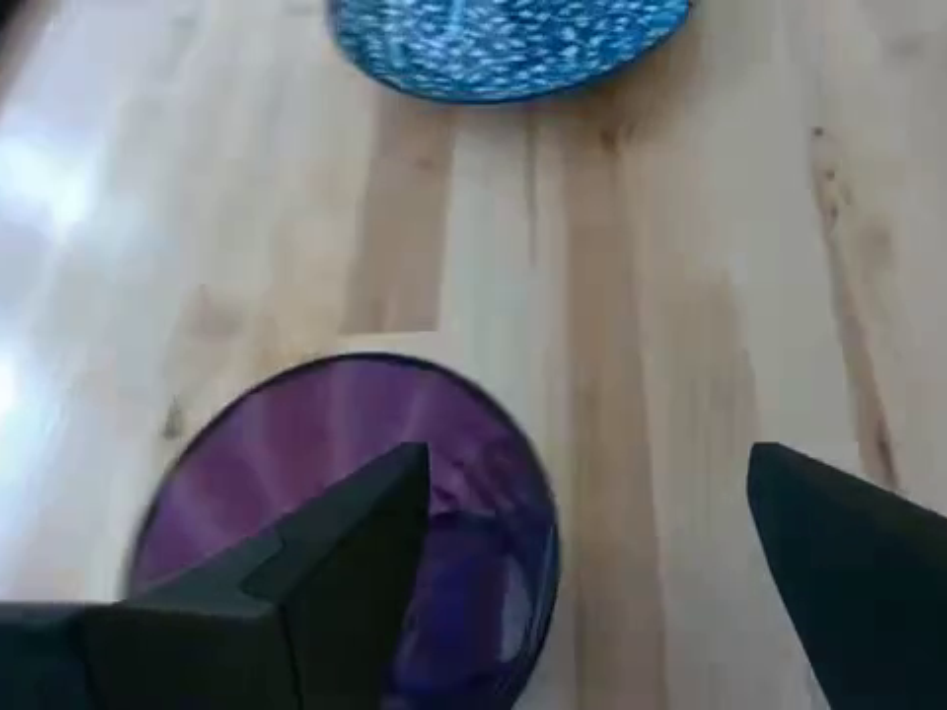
Depth-wise, along the approach, the blue-white speckled plate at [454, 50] lies in front of the fingers by 29.5 cm.
Pointing the TCP at the blue-white speckled plate means moving it in the image up.
For the fingers to line up with the blue-white speckled plate, the hand should shift 5.4 cm left.
